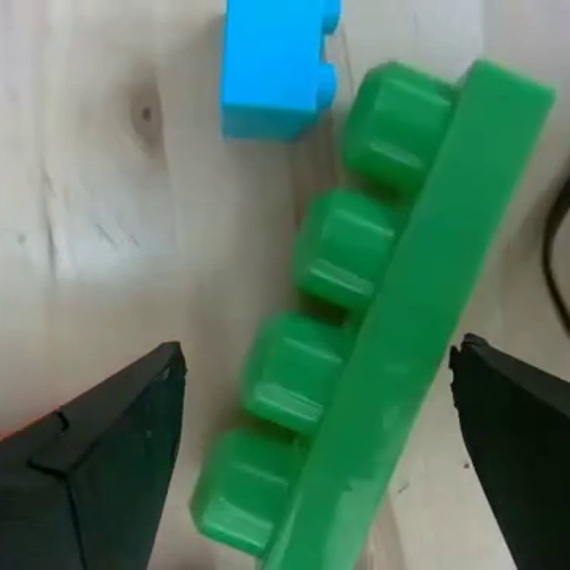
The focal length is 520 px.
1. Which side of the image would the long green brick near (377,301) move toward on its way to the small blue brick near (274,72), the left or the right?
left
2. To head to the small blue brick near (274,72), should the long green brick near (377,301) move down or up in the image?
up
